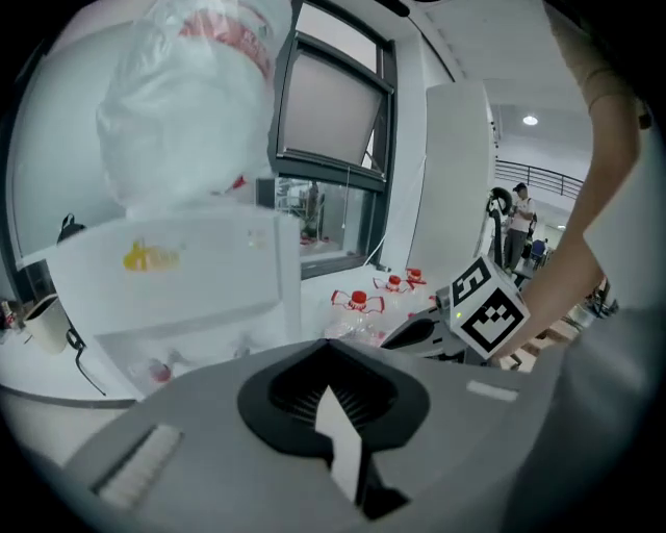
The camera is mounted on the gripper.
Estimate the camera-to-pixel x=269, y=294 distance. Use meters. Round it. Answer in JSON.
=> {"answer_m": 0.18}
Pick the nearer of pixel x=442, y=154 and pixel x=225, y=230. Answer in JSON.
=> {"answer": "pixel x=225, y=230"}
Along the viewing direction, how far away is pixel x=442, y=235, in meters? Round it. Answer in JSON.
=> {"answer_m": 0.89}
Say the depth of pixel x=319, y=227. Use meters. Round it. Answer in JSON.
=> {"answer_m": 1.08}
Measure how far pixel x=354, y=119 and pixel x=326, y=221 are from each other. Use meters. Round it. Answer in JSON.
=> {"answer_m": 0.76}
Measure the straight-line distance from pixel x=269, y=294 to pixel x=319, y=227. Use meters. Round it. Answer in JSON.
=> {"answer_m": 0.95}
